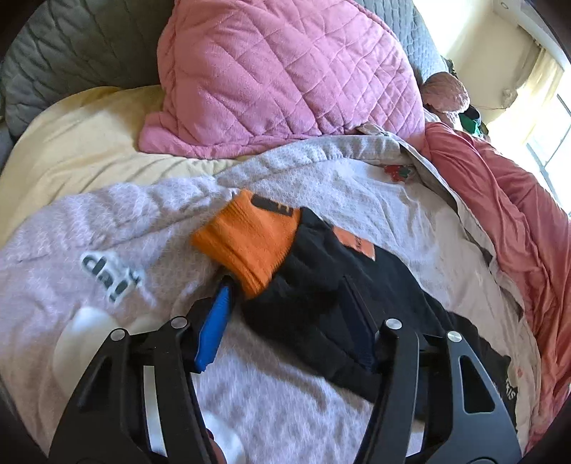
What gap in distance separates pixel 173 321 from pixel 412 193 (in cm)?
36.2

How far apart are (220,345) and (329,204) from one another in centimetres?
15.9

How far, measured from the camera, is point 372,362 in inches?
2.56

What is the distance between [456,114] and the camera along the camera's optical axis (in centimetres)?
71.4

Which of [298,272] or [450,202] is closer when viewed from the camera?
[298,272]

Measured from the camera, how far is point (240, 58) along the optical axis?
0.17 meters

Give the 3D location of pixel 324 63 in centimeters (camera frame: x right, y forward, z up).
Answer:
(5.7, 24.5, 23.4)

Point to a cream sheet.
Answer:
(82, 143)

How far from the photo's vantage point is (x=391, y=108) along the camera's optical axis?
1.256ft

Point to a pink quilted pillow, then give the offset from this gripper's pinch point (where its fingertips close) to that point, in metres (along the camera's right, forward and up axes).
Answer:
(285, 75), offset (0.001, 0.080, 0.211)

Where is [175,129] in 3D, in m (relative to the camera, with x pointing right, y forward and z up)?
(-0.110, 0.186, 0.100)

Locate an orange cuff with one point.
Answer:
[249,239]

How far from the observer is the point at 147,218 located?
0.387 ft

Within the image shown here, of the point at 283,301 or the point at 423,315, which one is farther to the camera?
the point at 423,315

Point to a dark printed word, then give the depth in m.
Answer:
(110, 275), 0.087 m

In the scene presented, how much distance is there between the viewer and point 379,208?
9.84 inches

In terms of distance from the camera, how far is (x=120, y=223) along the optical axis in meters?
0.11

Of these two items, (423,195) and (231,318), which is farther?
(423,195)

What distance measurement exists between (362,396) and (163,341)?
0.445 ft

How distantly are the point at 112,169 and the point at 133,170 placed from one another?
0.065 ft

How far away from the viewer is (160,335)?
0.07m
